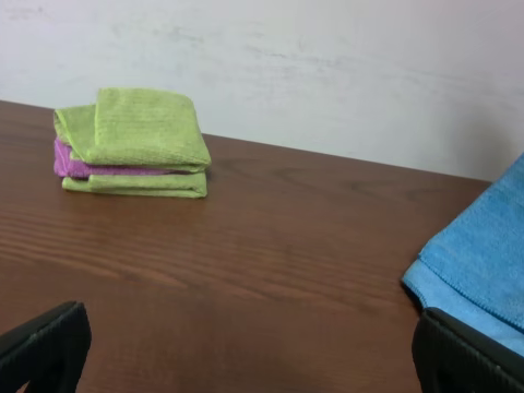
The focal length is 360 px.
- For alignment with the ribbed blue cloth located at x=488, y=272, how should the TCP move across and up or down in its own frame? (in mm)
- right by 265 mm; down by 173 mm
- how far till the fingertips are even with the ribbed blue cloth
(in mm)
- 242 mm
